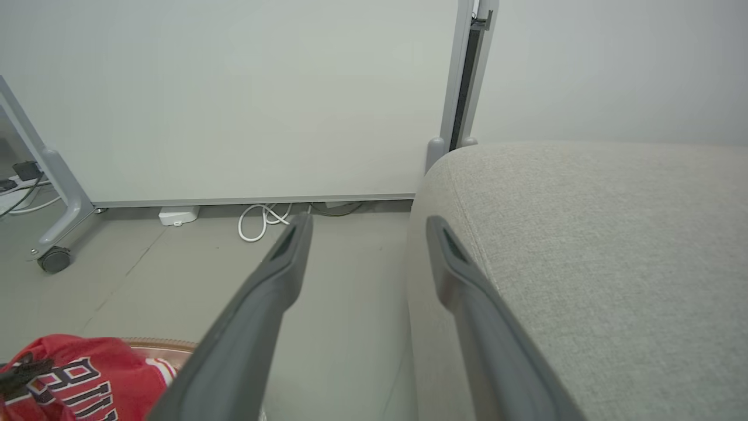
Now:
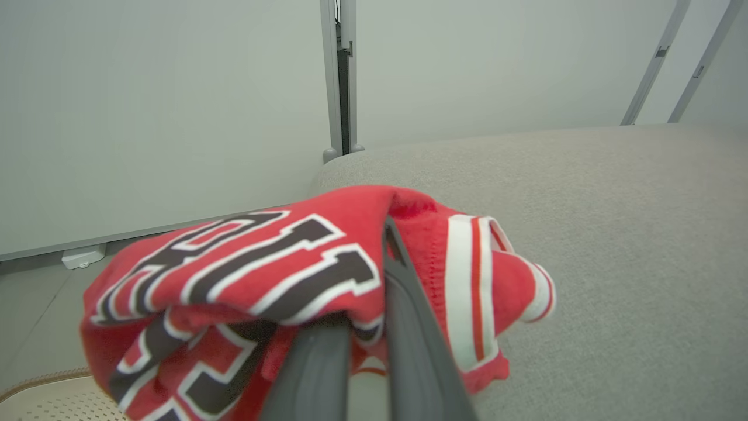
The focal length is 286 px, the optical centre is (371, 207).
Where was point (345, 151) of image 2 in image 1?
[453, 143]
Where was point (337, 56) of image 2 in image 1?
[470, 28]
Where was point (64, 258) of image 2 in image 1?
[161, 214]
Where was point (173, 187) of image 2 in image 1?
[269, 160]
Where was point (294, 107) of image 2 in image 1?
[409, 85]
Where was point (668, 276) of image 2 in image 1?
out of view
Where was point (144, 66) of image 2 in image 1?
[262, 26]
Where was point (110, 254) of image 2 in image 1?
[202, 218]
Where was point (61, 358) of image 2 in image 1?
[143, 314]
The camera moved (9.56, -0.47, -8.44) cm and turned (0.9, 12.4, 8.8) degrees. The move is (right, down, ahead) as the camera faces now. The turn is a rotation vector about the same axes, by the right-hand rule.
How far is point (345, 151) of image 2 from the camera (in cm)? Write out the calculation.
Match in image 1: (453, 143)
Lens distortion: small
Corrected for the turn = (453, 143) rotated by (-0.9, -12.4, -8.8) degrees = (379, 143)
Disparity in x = 379 - 345 = 34 px
Pixels from centre = 379 - 371 = 8 px
Depth = (focal length × move right - pixels from centre × move ahead) / disparity = (286 × 9.56 - 8 × (-8.44)) / 34 = (2734.16 - (-67.52)) / 34 = 2801.68 / 34 = 82.4 cm
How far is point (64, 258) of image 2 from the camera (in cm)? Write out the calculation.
Match in image 1: (161, 214)
Lens distortion: too large to triangulate
Depth ≈ 72.1 cm
